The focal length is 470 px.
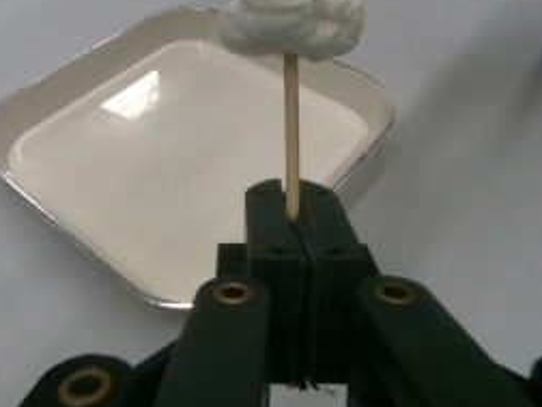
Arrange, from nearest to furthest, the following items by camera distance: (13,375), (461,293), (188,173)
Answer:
(13,375), (461,293), (188,173)

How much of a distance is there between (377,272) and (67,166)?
16.9cm

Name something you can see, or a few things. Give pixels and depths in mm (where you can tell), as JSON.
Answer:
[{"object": "white square tray", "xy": [50, 115], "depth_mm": 226}, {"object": "thin wooden skewer", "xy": [289, 138]}]

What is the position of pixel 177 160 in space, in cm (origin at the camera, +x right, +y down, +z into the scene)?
(-4.3, -2.0, 21.2)

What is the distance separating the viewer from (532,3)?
318 mm

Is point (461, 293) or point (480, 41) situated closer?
point (461, 293)

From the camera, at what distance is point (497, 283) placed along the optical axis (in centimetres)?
18.3

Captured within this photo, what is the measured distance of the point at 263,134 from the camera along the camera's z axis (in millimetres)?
225

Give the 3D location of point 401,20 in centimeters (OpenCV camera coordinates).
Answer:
(8.3, -11.7, 30.0)

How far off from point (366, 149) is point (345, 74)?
55 mm

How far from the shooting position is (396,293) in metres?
0.075

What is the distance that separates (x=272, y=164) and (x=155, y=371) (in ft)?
0.508

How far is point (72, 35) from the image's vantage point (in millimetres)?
277

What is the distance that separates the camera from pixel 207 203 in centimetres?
19.8

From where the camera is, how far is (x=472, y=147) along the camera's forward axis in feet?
0.750

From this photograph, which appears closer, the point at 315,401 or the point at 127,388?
the point at 127,388

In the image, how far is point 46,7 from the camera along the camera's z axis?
0.297 meters

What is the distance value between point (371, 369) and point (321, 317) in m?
0.012
